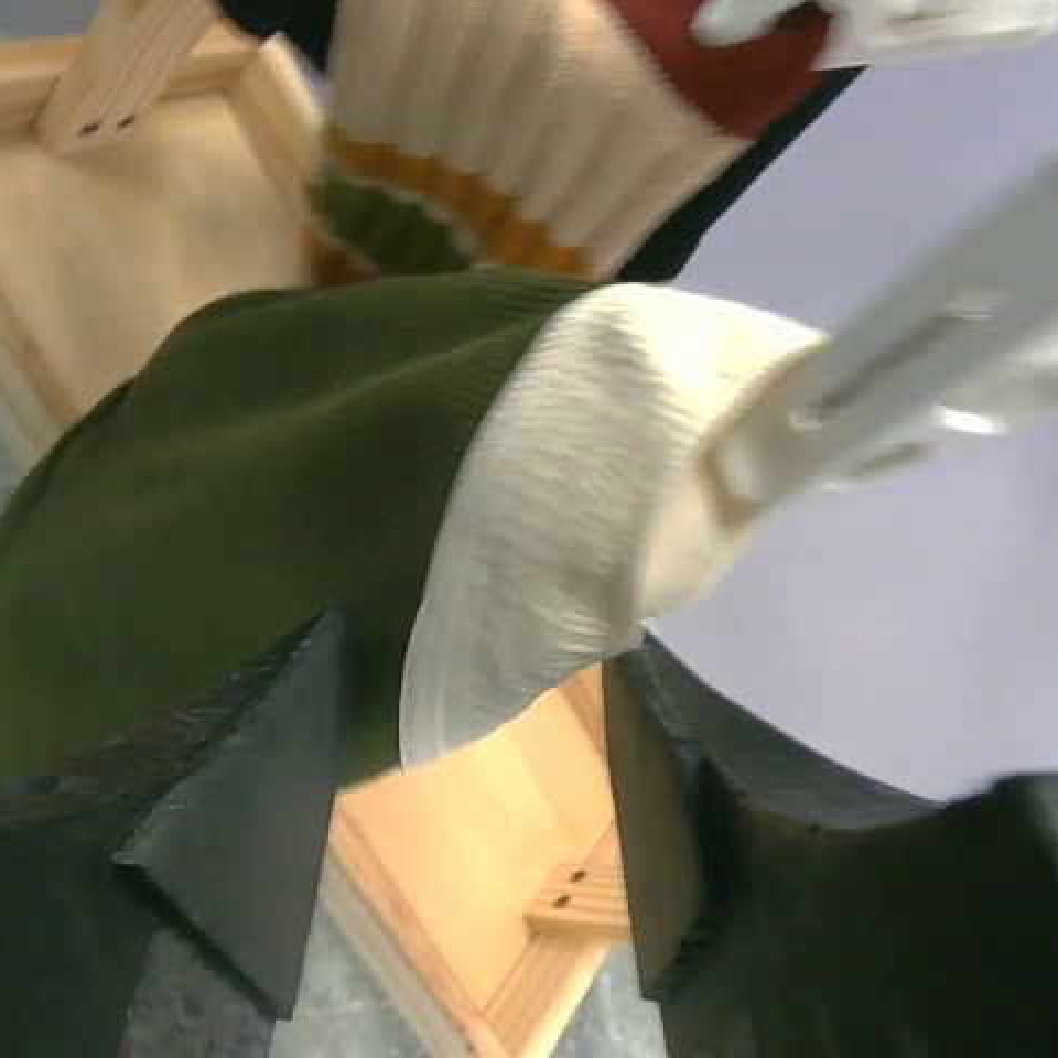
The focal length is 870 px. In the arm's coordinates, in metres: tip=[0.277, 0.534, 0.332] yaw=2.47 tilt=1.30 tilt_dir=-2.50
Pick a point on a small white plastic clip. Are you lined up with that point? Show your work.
Small white plastic clip: pixel (1048, 307)
Going straight down, the gripper lands at: (473, 631)
Offset right in the image ≈ -0.006 m (measured in the arm's xy plane; from this camera angle, the point appears right of the landing spot)
Offset up in the image ≈ 0.017 m
Image right, in the arm's axes = (cos(yaw), sin(yaw)) = (cos(2.47), sin(2.47)) = (-0.783, 0.622)
Image up, in the arm's axes = (-sin(yaw), cos(yaw)) = (-0.622, -0.783)
Move = offset right × image right + offset up × image up = -0.006 × (-0.783, 0.622) + 0.017 × (-0.622, -0.783) = (-0.006, -0.017) m
Goal = tip + move = (0.277, 0.534) + (-0.006, -0.017) = (0.271, 0.517) m
Length of the move = √((-0.006)² + (-0.017)²) = 0.018 m
Lined up (within 0.02 m)? 0.018 < 0.02, so yes
